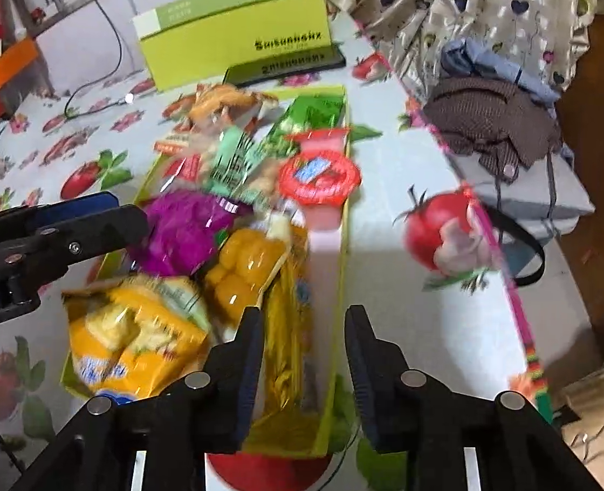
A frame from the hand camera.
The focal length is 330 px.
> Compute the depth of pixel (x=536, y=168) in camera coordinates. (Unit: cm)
Approx. 52.1 centimetres
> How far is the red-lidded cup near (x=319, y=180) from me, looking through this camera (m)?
Approx. 0.186 metres
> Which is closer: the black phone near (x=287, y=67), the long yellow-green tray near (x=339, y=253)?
The long yellow-green tray
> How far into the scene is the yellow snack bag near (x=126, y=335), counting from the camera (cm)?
Approx. 12.8 centimetres
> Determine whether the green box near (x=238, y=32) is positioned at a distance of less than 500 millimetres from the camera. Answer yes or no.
Yes
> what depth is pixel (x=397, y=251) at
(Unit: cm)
Approx. 20.0 centimetres
